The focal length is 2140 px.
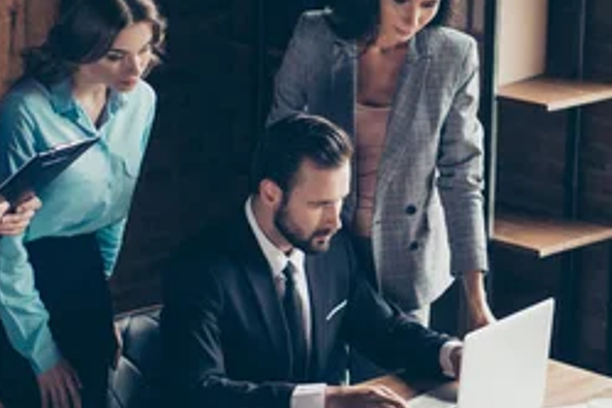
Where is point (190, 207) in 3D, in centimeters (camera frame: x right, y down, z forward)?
(-39, 1, 715)

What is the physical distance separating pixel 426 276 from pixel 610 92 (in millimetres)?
1102

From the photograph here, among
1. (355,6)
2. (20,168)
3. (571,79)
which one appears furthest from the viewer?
(571,79)

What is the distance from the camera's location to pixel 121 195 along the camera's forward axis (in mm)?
4770

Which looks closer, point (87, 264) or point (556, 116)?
point (87, 264)

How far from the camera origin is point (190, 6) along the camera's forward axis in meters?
7.01

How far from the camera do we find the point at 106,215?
476 centimetres

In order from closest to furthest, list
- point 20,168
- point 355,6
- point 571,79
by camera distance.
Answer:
point 20,168 < point 355,6 < point 571,79

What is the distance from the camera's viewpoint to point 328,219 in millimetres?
4462

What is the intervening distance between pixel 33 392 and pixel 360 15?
124cm

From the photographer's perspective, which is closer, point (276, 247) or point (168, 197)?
point (276, 247)

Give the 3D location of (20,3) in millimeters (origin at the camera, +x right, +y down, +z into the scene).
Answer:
(-857, -602, 6419)

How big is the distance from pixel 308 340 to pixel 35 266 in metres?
0.63

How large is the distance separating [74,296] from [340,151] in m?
0.72

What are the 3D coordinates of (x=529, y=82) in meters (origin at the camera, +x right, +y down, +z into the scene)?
(0.65, -0.35, 6.25)

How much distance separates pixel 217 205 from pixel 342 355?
2477 millimetres

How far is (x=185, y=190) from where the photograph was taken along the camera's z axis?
7118 mm

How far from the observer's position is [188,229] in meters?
7.14

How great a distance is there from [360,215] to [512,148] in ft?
4.66

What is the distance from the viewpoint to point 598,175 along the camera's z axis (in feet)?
20.8

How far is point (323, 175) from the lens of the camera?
4406 mm

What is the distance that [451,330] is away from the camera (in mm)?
6319
